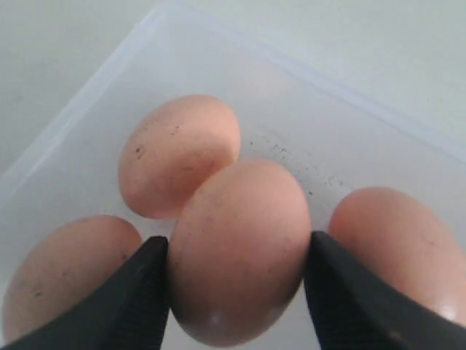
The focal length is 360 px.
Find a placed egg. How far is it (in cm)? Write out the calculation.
Position in the image: (188, 138)
Endpoints: (124, 200), (227, 105)
Apparent size = sqrt((227 - 124)**2 + (200 - 105)**2) = 140 px
Actual size ~ 5.3 cm
Depth = focal length * actual size / apparent size = 360 * 5.3 / 140 = 13.6 cm
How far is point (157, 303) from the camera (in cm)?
10.2
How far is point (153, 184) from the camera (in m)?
0.127
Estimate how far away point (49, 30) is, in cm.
21.0
